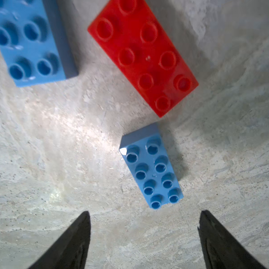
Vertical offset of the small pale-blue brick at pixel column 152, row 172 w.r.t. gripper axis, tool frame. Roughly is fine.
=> up 10 mm
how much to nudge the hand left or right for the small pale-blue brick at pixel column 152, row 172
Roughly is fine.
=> right 7 mm
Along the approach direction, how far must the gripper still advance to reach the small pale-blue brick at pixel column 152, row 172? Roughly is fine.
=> around 30 mm
